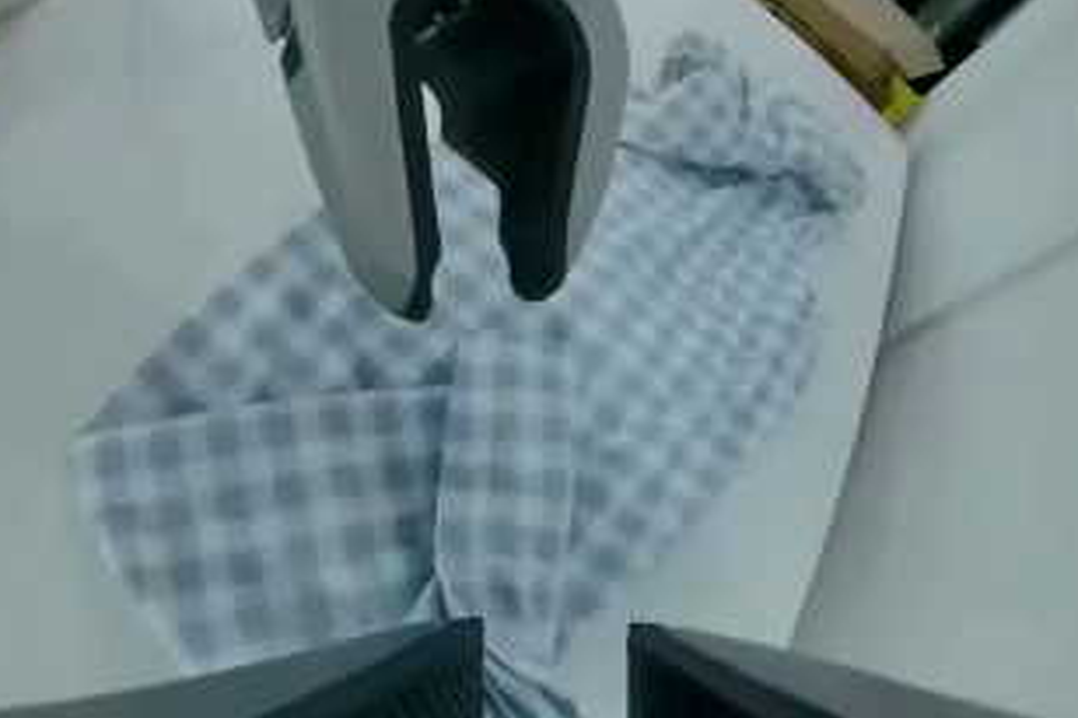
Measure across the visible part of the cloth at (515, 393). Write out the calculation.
Actual span ≈ 23.4 cm
Endpoints: (276, 246), (702, 509)
Span in pixels = √((702 - 276)² + (509 - 246)²) = 501 px
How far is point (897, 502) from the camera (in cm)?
33.0
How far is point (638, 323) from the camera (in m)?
0.28
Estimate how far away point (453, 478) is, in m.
0.20
